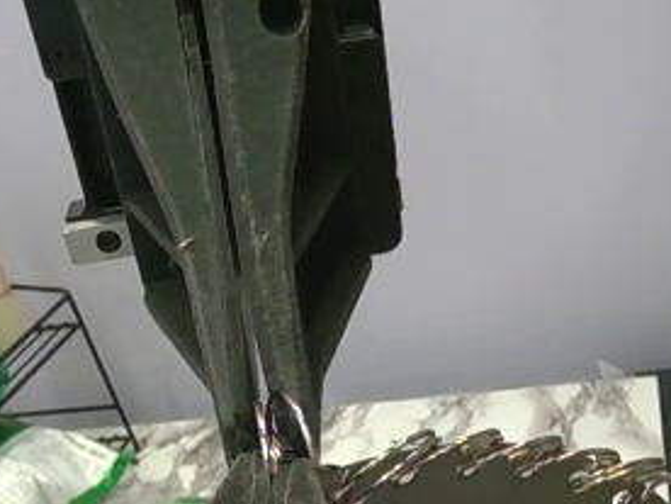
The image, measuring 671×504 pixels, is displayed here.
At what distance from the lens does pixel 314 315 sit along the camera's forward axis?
7.63 inches

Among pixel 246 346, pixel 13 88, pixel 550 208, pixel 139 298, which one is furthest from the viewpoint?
pixel 139 298

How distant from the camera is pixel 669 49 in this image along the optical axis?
73.1 cm

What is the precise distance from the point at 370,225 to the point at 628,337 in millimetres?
659

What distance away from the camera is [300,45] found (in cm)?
17.5

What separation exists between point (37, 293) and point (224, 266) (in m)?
0.818

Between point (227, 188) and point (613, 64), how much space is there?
0.634 m

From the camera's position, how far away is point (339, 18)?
0.707ft

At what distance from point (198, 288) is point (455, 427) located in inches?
25.53

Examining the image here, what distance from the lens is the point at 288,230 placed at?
164mm

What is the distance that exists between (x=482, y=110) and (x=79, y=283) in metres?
0.417

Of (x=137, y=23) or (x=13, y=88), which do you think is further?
(x=13, y=88)

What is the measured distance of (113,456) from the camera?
73.9cm

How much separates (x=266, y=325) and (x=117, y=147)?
65 millimetres

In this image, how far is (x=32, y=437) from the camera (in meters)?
0.730

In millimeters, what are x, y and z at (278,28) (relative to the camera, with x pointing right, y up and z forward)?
(-10, 40, 177)

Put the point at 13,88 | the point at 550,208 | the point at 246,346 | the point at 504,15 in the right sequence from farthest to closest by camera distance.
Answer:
the point at 13,88, the point at 550,208, the point at 504,15, the point at 246,346

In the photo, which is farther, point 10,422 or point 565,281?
point 565,281

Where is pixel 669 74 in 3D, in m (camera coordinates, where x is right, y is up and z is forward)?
(0.251, 0.132, 0.737)

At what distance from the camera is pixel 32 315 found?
37.15 inches

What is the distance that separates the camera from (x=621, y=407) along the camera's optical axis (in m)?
0.748

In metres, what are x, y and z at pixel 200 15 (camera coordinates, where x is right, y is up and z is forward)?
(-0.025, 0.043, 0.179)

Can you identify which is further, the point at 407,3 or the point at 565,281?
the point at 565,281
